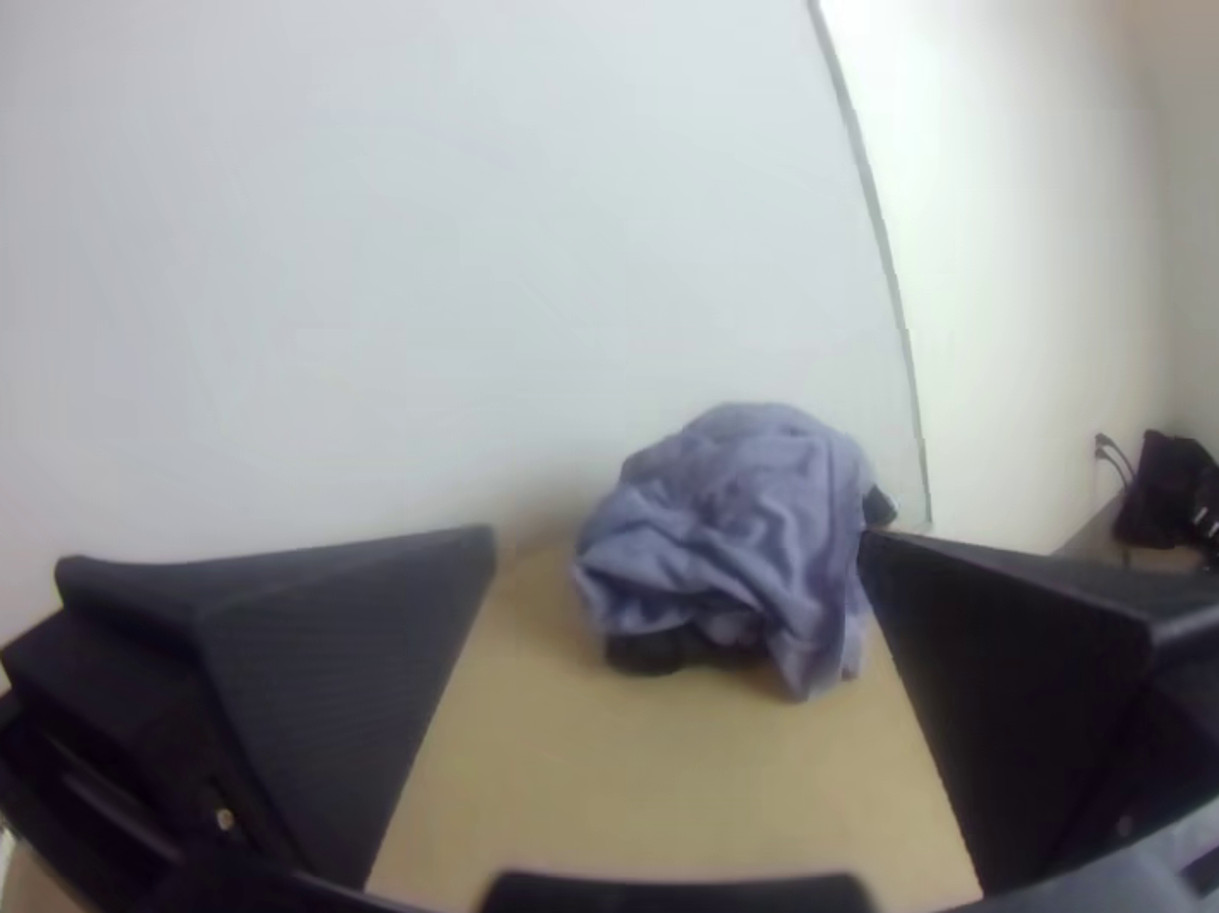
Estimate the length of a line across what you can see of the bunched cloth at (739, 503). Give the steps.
Real span ~ 19.4 cm
Edge pixels: (714, 666), (755, 405)
Span in pixels = sqrt((755 - 714)**2 + (666 - 405)**2) = 264 px
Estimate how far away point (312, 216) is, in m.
0.523
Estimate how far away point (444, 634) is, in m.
0.082
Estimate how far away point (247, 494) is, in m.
0.560
